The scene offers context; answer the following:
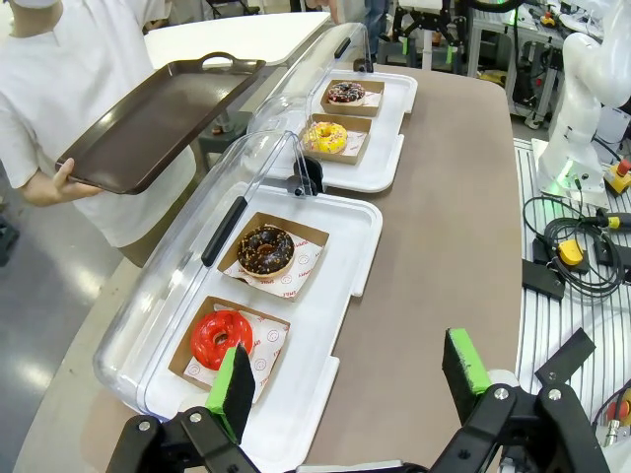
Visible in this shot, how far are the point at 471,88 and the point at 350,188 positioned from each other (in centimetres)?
54.8

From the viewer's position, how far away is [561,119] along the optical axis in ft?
2.35

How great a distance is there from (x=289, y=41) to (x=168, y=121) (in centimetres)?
88.9

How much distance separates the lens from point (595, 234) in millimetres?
692

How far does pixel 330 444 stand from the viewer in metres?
0.41

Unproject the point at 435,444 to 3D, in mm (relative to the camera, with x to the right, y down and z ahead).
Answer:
(157, 264, 392)

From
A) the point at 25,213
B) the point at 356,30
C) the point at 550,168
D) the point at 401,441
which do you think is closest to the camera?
the point at 401,441

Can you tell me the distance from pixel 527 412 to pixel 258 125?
0.52 m

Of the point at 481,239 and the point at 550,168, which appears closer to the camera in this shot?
the point at 481,239

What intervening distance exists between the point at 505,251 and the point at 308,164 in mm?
378

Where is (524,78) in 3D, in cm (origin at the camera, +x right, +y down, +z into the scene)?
(152.7, -118.2, 209.7)

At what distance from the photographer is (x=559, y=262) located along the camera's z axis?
0.65 meters

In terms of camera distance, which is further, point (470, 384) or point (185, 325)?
point (185, 325)

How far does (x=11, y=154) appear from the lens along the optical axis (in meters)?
0.45

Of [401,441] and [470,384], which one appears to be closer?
[470,384]

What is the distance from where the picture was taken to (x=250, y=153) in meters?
0.47

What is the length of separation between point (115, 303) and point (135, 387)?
1.52 m

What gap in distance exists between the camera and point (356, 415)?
430 mm

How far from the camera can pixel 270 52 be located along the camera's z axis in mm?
1160

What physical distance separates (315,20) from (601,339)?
1.52 metres

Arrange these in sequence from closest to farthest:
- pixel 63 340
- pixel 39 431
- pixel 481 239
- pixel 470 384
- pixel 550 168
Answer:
pixel 470 384, pixel 481 239, pixel 550 168, pixel 39 431, pixel 63 340

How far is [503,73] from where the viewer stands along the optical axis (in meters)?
2.16

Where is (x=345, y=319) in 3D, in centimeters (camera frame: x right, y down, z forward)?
(4.6, 11.6, 51.6)
